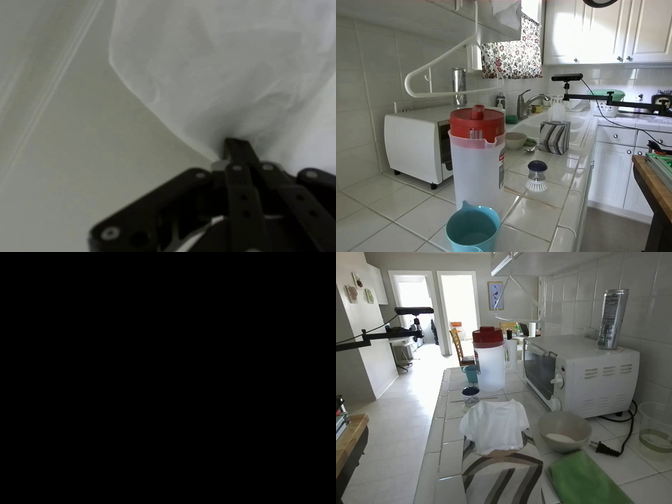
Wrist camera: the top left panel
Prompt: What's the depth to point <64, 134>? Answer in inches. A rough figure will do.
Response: 7

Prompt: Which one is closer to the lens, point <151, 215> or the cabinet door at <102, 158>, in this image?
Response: point <151, 215>

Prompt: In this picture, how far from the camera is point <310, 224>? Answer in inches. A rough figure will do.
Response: 3

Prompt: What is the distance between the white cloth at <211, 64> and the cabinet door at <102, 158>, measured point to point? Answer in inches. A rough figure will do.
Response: 4

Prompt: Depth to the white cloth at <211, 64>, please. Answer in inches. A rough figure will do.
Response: 7

